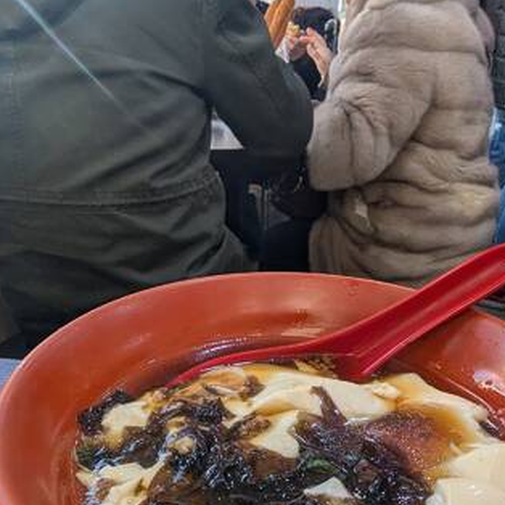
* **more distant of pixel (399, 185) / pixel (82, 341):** Pixel (399, 185).
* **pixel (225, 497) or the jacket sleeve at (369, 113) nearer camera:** Pixel (225, 497).
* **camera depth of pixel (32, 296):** 113.7 cm.
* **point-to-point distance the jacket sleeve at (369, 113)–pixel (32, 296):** 69.2 cm.
